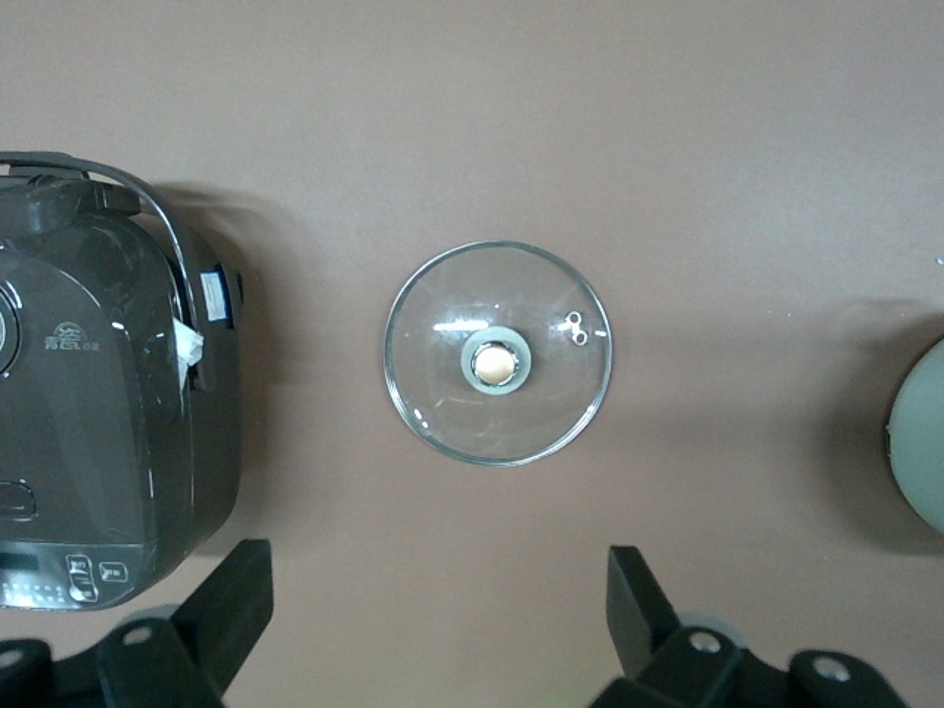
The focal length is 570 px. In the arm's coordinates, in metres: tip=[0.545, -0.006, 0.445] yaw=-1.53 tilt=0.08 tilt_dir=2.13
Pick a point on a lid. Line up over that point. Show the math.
Lid: pixel (496, 342)
Going straight down, the gripper lands at: (493, 373)
Gap right in the picture ≈ 0.003 m
Gap up in the picture ≈ 0.028 m
Picture right, in the arm's axes = (cos(yaw), sin(yaw)) = (cos(-1.53), sin(-1.53)) = (0.041, -0.999)
Picture up, in the arm's axes = (-sin(yaw), cos(yaw)) = (0.999, 0.041)
Move = gap right × picture right + gap up × picture up = 0.003 × (0.041, -0.999) + 0.028 × (0.999, 0.041) = (0.028, -0.002) m
New position = tip + move = (0.545, -0.006) + (0.028, -0.002) = (0.573, -0.008) m
Length of the move = √(0.028² + (-0.002)²) = 0.028 m
Lined up to begin with (within 0.02 m)? 0.028 ≥ 0.02, so no
